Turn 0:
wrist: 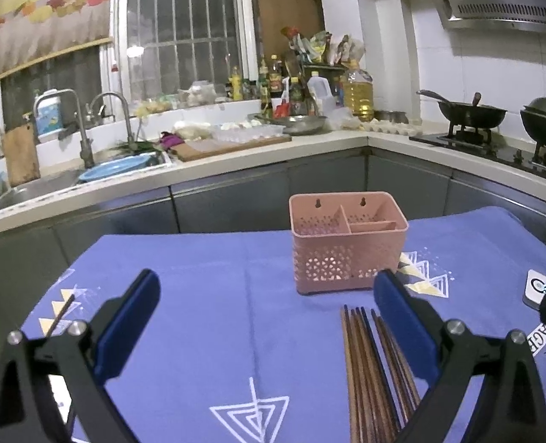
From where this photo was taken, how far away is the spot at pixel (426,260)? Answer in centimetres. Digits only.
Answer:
41.0
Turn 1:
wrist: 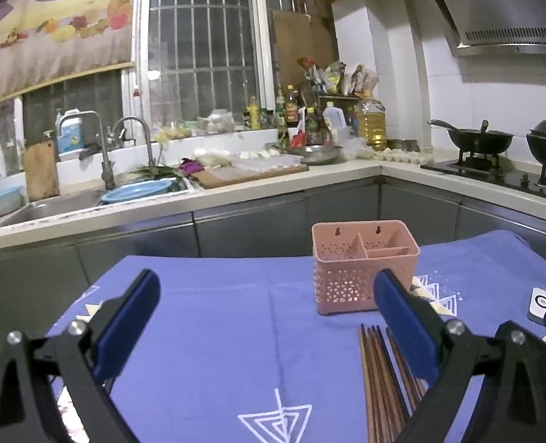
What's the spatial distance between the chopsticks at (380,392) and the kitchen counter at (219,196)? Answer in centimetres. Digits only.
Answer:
63.8
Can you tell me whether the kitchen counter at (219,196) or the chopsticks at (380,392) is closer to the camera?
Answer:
chopsticks
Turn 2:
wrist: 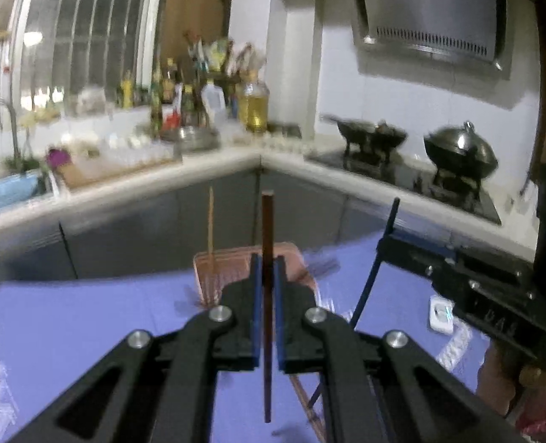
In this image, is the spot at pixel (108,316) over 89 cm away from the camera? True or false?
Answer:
False.
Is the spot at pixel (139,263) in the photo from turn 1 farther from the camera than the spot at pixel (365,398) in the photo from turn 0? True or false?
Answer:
True.
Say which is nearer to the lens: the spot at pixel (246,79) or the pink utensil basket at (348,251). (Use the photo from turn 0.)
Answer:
pink utensil basket at (348,251)
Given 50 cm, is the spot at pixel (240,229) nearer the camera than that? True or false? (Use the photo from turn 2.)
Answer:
False.
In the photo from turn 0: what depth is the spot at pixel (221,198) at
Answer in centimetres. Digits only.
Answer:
75.7
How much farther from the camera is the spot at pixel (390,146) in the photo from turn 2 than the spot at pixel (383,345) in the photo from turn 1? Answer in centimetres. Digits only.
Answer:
59.2
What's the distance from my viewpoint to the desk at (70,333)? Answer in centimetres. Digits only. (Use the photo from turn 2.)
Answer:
30.5
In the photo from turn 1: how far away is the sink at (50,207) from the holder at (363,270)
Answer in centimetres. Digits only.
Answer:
113.4
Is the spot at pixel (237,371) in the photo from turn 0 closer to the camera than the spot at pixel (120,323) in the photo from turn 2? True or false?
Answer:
True.
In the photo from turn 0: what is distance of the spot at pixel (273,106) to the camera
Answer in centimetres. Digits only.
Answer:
121.8
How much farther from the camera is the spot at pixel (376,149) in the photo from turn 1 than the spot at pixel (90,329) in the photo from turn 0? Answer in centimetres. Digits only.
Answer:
110.1
